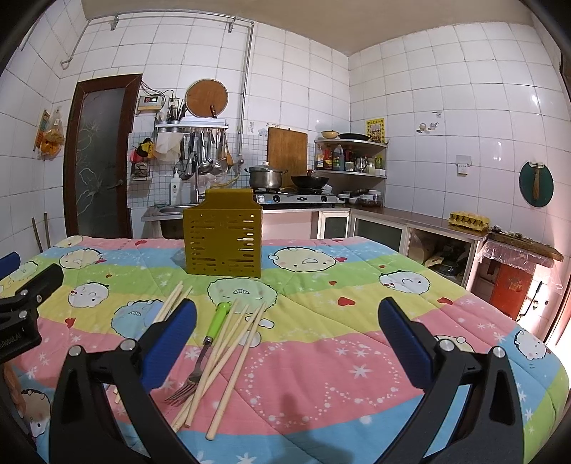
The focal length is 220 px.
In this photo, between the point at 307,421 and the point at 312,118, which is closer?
the point at 307,421

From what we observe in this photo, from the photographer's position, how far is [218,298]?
323mm

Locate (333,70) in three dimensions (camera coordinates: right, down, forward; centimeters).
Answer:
(56.3, -196.4, 205.6)

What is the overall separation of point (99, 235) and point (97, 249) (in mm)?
1316

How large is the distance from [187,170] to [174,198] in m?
0.34

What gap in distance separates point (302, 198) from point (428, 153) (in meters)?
1.25

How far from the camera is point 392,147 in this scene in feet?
6.25

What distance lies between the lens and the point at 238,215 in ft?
1.28

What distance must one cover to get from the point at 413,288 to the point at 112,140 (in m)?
2.00

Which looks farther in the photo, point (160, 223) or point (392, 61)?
point (392, 61)

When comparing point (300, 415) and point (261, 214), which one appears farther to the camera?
point (261, 214)

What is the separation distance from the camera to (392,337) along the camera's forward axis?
0.289 feet

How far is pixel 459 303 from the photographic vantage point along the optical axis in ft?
0.85

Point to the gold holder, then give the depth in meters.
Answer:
(223, 236), 0.397 meters

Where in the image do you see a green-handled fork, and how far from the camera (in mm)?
(211,336), 235 mm

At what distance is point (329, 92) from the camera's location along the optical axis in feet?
6.88

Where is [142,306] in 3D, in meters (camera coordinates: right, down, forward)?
(-0.219, 0.110, 0.270)

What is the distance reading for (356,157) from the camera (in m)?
2.10

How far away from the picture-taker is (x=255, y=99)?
1719 millimetres
